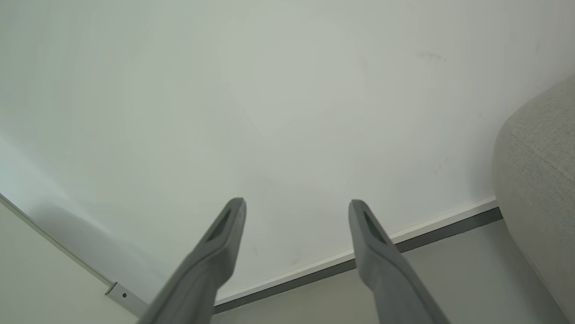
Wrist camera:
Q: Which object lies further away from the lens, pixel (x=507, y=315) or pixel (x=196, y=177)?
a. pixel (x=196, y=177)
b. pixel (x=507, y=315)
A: a.
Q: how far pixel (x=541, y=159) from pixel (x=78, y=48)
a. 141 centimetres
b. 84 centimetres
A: b.
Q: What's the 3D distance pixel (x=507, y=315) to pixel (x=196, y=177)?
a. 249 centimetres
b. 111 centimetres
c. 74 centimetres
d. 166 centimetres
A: c.
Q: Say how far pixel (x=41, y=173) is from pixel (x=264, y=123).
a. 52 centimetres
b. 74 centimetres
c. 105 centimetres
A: b.
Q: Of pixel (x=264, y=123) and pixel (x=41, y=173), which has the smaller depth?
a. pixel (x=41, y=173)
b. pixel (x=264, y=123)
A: b.
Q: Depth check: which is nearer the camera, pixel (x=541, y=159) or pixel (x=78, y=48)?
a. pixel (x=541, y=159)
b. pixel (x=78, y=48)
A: a.
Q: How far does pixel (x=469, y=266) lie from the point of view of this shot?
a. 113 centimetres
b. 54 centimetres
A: b.
